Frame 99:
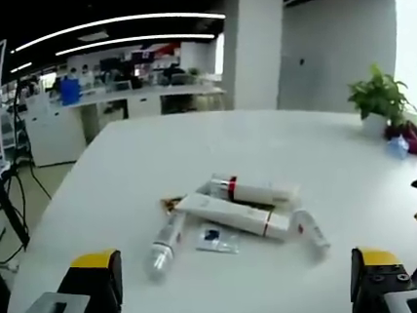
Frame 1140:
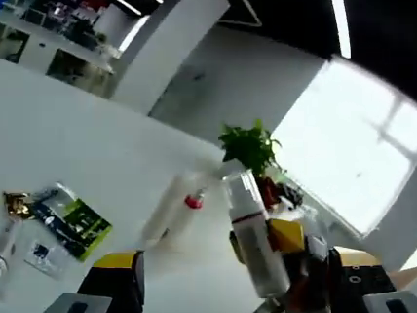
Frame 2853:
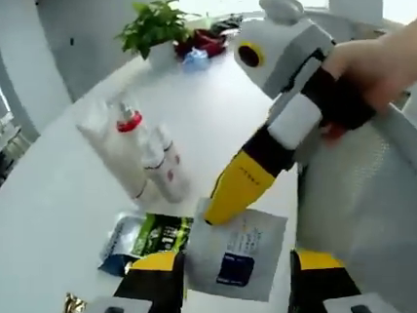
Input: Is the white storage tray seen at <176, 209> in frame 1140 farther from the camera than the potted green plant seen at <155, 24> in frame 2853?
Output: no
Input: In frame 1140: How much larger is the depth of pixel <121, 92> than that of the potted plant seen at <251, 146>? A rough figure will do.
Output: 5 ft
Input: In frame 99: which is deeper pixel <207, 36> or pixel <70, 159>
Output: pixel <207, 36>
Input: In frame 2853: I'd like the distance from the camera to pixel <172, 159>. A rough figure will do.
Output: 1 ft
